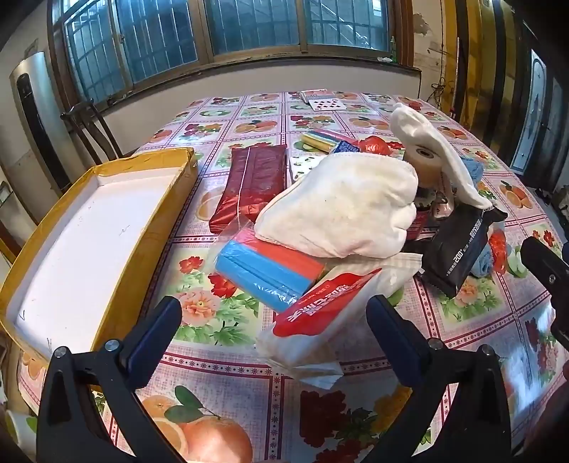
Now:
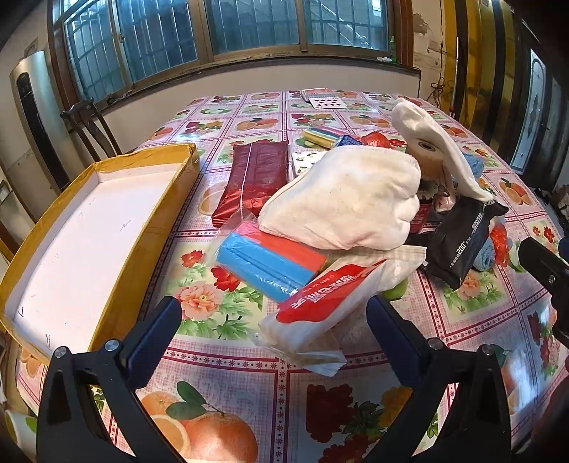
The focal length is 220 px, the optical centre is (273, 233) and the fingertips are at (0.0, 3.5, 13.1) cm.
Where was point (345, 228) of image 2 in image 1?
[341, 237]
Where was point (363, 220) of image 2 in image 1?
[358, 229]
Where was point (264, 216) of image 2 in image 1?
[260, 224]
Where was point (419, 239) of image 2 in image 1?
[416, 245]
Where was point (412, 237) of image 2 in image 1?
[409, 244]
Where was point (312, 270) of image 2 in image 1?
[309, 279]
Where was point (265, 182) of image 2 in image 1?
[262, 188]
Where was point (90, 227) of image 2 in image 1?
[90, 231]
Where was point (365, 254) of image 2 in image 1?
[361, 262]
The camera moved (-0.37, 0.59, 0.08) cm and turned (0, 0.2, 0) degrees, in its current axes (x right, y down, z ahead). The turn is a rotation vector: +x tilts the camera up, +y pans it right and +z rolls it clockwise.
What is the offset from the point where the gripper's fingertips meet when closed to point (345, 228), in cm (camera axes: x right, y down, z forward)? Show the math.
In image 1: (341, 237)
Lens distortion: small
Corrected for the turn = (341, 237) rotated by (0, -0.2, 0) degrees = (340, 237)
Parallax in y = 237 - 228 = 9 px, too small to triangulate
Depth: about 14.2 cm
Right of the camera: about 4.8 cm
Down from the camera: about -0.3 cm
Offset = (right, down, depth) - fingertips = (4.8, -0.3, 14.2) - (0.0, 3.5, 13.1) = (4.8, -3.8, 1.1) cm
If I closed now, would that point be between the fingertips? no
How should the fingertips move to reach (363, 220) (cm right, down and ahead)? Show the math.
In image 1: (358, 229)
Lens distortion: small
Corrected for the turn = (358, 229) rotated by (0, -0.2, 0) degrees = (357, 229)
Parallax in y = 229 - 220 = 9 px, too small to triangulate
Depth: about 13.6 cm
Right of the camera: about 5.9 cm
Down from the camera: about -0.8 cm
Offset = (right, down, depth) - fingertips = (5.9, -0.8, 13.6) - (0.0, 3.5, 13.1) = (5.9, -4.3, 0.5) cm
If I closed now, would that point be between the fingertips? no
